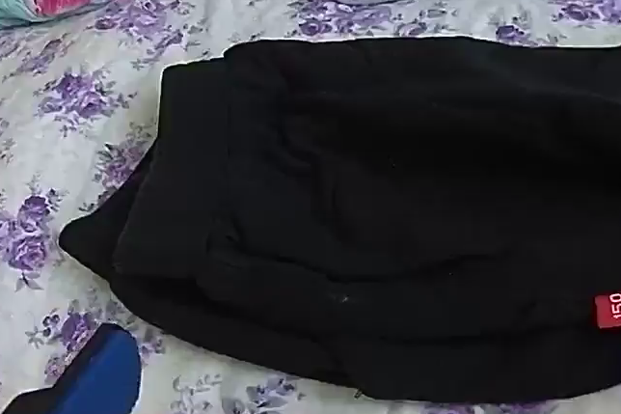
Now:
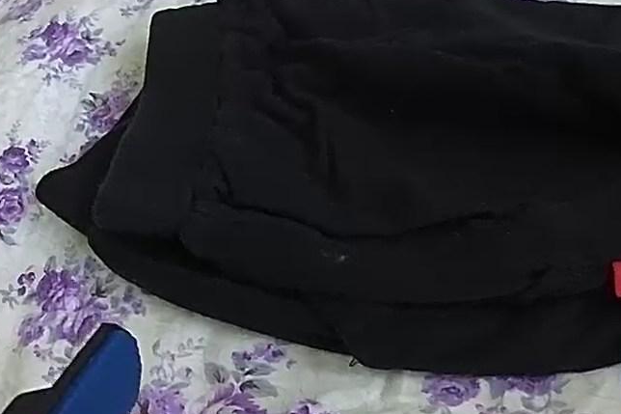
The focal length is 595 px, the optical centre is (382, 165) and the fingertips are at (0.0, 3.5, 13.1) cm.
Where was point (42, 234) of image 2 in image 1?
[65, 279]
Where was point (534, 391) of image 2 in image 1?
out of view
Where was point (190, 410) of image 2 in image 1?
out of view
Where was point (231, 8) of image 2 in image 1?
[238, 63]
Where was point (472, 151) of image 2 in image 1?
[465, 197]
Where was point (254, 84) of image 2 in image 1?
[261, 136]
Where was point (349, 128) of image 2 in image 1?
[352, 177]
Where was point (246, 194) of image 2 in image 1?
[257, 241]
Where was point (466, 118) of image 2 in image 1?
[459, 167]
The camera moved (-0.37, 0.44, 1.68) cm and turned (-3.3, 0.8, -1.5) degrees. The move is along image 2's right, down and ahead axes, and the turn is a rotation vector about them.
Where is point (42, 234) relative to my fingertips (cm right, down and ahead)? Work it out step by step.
Same point in image 1: (65, 279)
Lens distortion: too large to triangulate
Depth by eye ~ 22.9 cm
Right of the camera ~ -14.9 cm
Down from the camera ~ 3.0 cm
Offset = (right, down, depth) - fingertips = (-14.9, 3.0, 22.9) - (0.0, 3.5, 13.1) = (-14.9, -0.5, 9.8) cm
Is that point where the fingertips would close? no
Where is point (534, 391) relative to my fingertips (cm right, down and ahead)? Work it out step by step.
Same point in image 1: out of view, so can't triangulate
Depth by eye ~ 16.3 cm
Right of the camera ~ 4.5 cm
Down from the camera ~ 6.7 cm
Offset = (right, down, depth) - fingertips = (4.5, 6.7, 16.3) - (0.0, 3.5, 13.1) = (4.5, 3.2, 3.2) cm
Is that point where the fingertips would close? no
